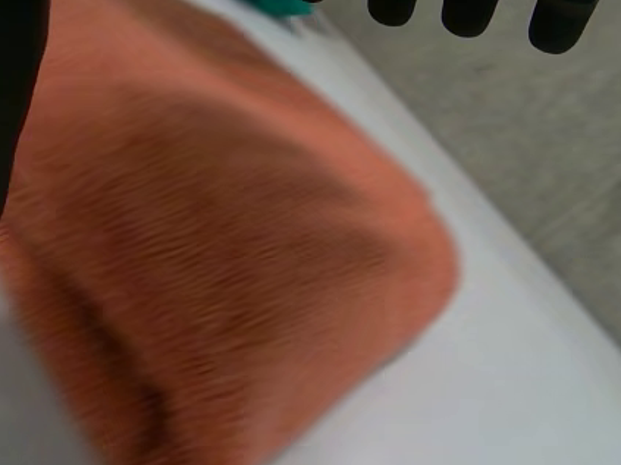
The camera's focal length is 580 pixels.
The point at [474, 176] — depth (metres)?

The point at [474, 176] sits about 0.731 metres away.

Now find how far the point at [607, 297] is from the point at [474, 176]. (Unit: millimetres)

Straight line: 204 millimetres.

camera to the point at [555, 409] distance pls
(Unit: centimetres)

Maybe 35.4 centimetres.

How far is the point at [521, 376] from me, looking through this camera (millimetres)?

Approximately 357 millimetres.

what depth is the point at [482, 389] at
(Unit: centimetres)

The depth is 30.5 centimetres.

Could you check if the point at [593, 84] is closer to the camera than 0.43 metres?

Nope

